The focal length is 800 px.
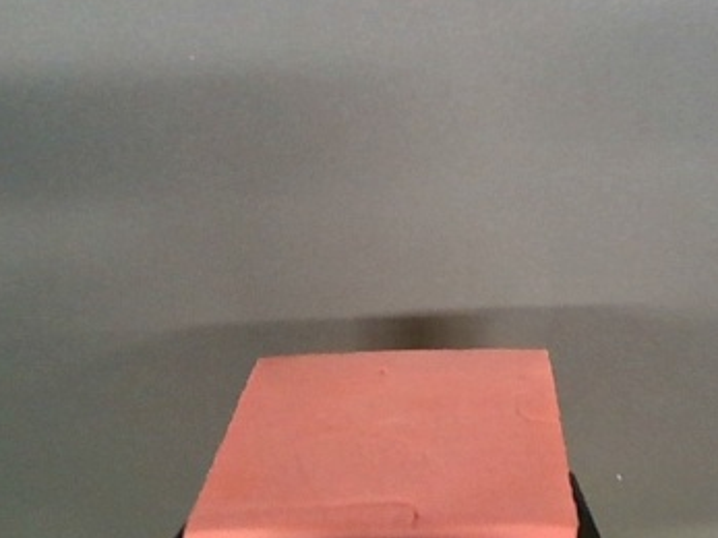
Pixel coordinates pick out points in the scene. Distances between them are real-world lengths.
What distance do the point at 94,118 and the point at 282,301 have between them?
6.4cm

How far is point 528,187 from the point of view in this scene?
194 millimetres

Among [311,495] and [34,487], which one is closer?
[311,495]

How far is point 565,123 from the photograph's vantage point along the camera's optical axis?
7.36 inches

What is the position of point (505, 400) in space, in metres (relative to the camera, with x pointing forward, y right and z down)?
(0.150, 0.028, 0.025)

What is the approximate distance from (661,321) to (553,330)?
0.092ft

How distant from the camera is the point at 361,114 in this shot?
7.57 inches

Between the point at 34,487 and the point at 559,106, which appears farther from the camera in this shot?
the point at 34,487

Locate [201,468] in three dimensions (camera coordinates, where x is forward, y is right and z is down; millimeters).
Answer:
(233, -43, 55)

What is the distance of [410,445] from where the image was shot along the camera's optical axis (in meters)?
0.14

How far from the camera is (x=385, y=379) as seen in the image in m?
0.16

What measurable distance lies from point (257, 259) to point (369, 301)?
30 mm

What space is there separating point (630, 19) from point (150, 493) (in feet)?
0.59

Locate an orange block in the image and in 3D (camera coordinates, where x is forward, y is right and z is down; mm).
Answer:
[383, 522], at (122, 4, 38)

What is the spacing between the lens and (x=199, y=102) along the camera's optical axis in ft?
0.64

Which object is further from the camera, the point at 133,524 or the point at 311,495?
the point at 133,524

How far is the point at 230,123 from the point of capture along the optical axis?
19.7cm

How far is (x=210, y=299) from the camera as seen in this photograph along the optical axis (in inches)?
8.44
